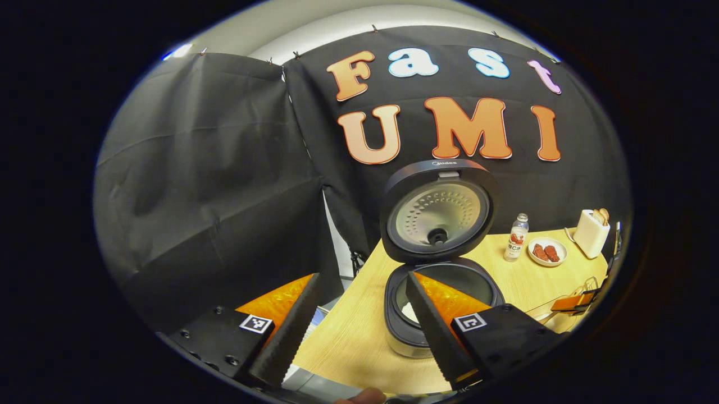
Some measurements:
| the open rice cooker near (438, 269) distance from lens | 36.7 cm. |
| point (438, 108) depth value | 60.5 cm. |
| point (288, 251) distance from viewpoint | 83.6 cm. |
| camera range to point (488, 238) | 65.1 cm. |
